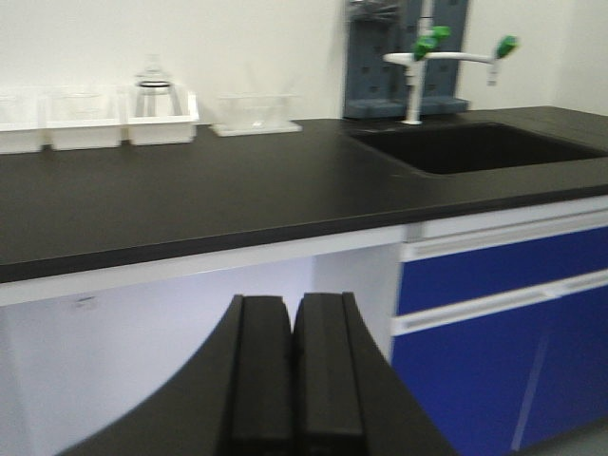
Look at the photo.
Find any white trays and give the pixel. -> <85, 119>
